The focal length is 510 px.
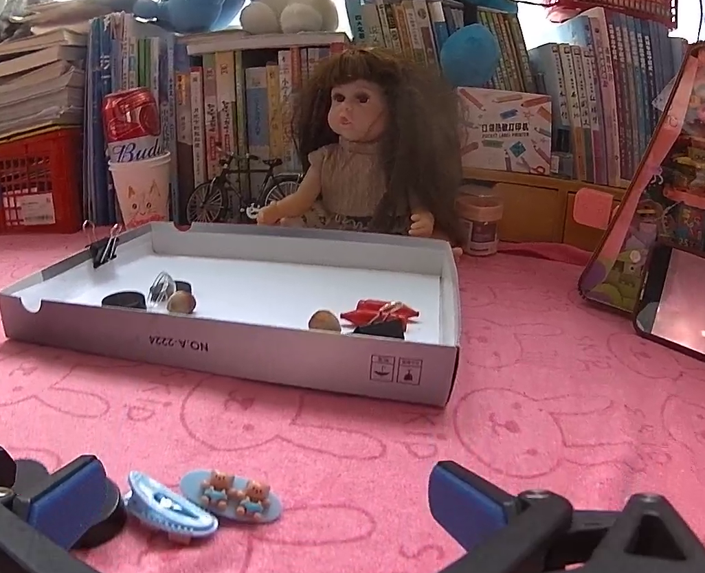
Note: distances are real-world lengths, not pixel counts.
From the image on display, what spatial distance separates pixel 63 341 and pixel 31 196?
0.453m

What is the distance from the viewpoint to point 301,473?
0.209 metres

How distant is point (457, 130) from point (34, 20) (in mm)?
654

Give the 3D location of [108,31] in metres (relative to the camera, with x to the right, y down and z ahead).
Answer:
(-0.304, -0.347, 0.561)

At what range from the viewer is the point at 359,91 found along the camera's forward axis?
49.4cm

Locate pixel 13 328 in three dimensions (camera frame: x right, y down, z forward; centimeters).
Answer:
(-23.2, 2.4, 29.7)

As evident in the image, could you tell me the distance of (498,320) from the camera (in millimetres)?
389

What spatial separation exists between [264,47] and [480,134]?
289mm

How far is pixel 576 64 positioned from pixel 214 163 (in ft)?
1.583

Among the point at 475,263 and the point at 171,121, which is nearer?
the point at 475,263

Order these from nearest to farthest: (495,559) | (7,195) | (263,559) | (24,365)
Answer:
(495,559)
(263,559)
(24,365)
(7,195)

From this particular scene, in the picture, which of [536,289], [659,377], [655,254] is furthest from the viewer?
[536,289]

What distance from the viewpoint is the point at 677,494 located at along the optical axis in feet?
0.646

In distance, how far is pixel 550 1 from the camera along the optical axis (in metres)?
0.618

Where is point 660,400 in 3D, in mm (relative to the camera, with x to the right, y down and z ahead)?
(201, 66, 281)

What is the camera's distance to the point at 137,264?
47.1 cm

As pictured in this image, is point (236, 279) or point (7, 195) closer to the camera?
point (236, 279)

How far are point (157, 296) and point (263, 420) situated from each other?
17.4 cm

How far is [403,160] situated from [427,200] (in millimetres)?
46

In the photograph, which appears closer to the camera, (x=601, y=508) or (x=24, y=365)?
(x=601, y=508)

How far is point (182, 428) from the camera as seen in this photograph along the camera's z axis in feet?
0.753

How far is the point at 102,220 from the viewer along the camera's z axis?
64.9cm

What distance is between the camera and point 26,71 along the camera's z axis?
55.9 centimetres
